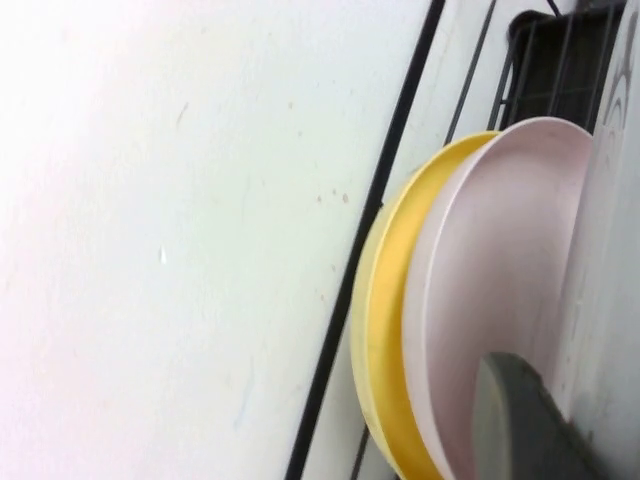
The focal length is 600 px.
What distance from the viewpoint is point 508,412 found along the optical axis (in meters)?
0.088

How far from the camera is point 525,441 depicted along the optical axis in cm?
8.0

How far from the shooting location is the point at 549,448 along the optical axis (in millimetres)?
78

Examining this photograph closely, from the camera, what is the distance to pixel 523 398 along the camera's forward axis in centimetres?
9.1

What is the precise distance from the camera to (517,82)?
0.441 metres

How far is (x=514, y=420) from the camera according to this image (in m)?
0.085
